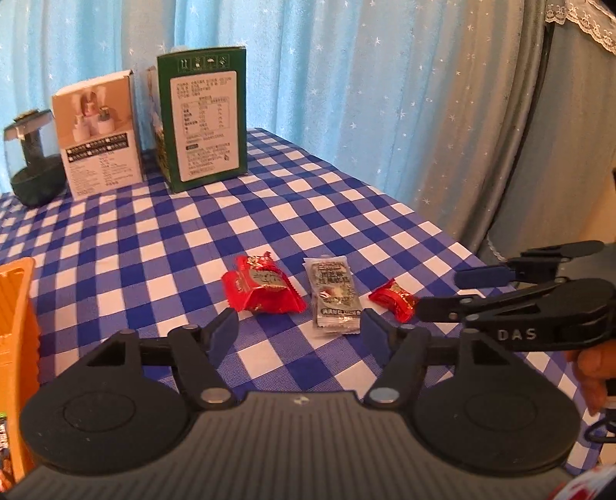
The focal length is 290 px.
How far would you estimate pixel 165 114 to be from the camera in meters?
0.320

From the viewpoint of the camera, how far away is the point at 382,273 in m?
0.297

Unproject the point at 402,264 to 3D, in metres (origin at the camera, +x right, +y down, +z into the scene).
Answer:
(0.115, 0.023, 0.311)

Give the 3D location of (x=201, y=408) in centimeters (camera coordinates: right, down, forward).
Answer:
(-2.3, 3.8, 5.5)

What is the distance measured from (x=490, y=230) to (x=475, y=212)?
108mm

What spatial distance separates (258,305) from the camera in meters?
0.229

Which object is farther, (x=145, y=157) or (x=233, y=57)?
(x=145, y=157)

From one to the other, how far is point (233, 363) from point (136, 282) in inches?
5.31

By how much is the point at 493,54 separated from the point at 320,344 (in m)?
1.101

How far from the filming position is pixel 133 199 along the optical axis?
36.8cm

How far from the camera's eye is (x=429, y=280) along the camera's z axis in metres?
0.290

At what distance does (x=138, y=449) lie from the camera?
0.125 feet

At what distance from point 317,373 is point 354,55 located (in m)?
0.758

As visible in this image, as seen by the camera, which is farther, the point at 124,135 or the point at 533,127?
the point at 533,127

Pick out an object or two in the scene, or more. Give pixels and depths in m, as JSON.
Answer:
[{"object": "checked tabletop", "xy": [153, 246], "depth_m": 0.298}]

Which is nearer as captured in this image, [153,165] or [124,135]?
[124,135]

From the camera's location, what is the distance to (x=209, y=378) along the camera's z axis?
66mm

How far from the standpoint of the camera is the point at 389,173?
2.972 feet
